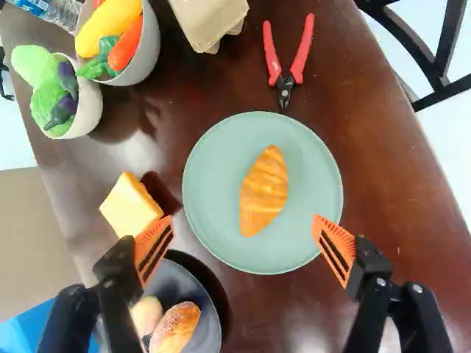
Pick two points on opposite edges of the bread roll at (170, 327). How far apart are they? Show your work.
Real size ~ 6.3 cm
Edges: (159, 322), (190, 337)
Size in the image = sqrt((190 - 159)**2 + (337 - 322)**2) = 34 px
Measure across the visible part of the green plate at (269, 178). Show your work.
Real size ~ 25.2 cm
Edges: (220, 259), (302, 125)
Size in the image = sqrt((302 - 220)**2 + (259 - 125)**2) = 157 px
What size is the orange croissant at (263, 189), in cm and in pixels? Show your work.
Real size ~ 11.1 cm
Edges: (263, 151), (263, 226)
Size in the image = 226 - 151 = 75 px
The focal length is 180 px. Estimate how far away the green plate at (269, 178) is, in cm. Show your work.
Depth = focal length * real size / size in the image = 180 * 25.2 / 157 = 28.9 cm
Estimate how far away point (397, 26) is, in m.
0.388
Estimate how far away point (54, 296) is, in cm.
60.0
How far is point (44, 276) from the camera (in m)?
0.597
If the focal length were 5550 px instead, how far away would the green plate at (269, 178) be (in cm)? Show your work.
Depth = focal length * real size / size in the image = 5550 * 25.2 / 157 = 890.8 cm
